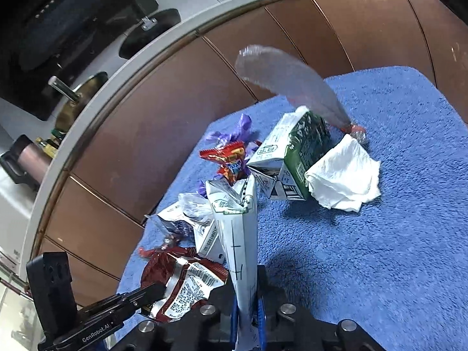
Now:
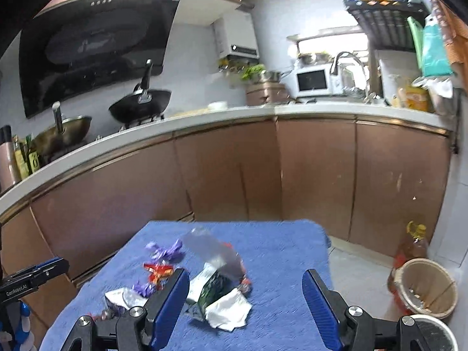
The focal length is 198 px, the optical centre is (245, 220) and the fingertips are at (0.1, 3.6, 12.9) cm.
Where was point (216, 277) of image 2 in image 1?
[307, 123]
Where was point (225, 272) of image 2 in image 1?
[320, 115]
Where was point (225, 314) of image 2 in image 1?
[342, 181]
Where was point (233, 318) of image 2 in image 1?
[356, 187]
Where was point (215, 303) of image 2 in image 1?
[320, 162]
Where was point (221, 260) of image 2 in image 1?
[311, 97]
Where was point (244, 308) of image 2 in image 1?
[369, 168]
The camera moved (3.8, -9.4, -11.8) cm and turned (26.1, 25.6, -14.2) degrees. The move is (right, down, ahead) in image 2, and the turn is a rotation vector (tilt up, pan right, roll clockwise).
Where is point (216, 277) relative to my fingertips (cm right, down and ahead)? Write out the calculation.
Match in image 1: (307, 123)
Lens distortion: too large to triangulate
Estimated depth ≈ 31.3 cm
Right of the camera ≈ -4.8 cm
Down from the camera ≈ 9.3 cm
From the fingertips = (right, down, depth) − fingertips = (-4.8, 9.3, 31.3) − (0.1, 3.6, 12.9) = (-4.9, 5.7, 18.4) cm
Between the fingers? no
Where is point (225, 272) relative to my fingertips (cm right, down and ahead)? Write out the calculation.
Match in image 1: (320, 115)
Lens distortion: too large to triangulate
Estimated depth ≈ 32.6 cm
Right of the camera ≈ -3.5 cm
Down from the camera ≈ 8.7 cm
From the fingertips = (right, down, depth) − fingertips = (-3.5, 8.7, 32.6) − (0.1, 3.6, 12.9) = (-3.6, 5.1, 19.7) cm
Between the fingers? no
